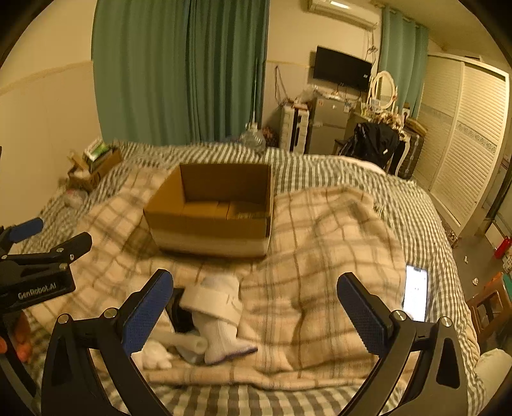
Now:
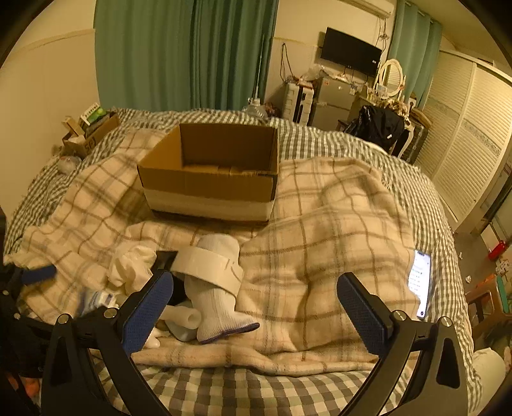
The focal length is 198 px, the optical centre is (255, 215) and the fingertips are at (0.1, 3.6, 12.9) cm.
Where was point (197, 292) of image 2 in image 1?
[203, 323]
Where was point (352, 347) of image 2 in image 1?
[343, 366]
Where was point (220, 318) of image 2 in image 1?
[224, 344]
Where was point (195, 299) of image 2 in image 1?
[201, 329]
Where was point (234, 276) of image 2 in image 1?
[234, 309]
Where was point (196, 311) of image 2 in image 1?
[203, 338]
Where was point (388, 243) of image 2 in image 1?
[378, 269]
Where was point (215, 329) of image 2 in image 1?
[220, 353]
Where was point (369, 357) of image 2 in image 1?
[359, 373]
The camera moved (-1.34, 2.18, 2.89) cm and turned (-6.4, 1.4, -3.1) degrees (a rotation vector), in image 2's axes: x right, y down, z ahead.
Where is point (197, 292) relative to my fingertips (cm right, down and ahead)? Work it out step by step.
Match in image 1: (203, 323)
Lens distortion: too large to triangulate
Depth by eye ≈ 18.5 cm
Right of the camera ≈ -6.0 cm
Down from the camera ≈ 7.9 cm
Offset = (right, down, depth) − fingertips = (-6.0, 7.9, 18.5) − (0.1, 3.6, 12.9) = (-6.1, 4.3, 5.6) cm
Between the fingers? no
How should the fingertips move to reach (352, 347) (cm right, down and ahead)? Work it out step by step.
Match in image 1: (343, 366)
Lens distortion: too large to triangulate
Depth by eye ≈ 15.3 cm
Right of the camera ≈ 10.1 cm
Down from the camera ≈ 13.8 cm
Offset = (right, down, depth) − fingertips = (10.1, 13.8, 15.3) − (0.1, 3.6, 12.9) = (10.0, 10.2, 2.4) cm
Between the fingers? no
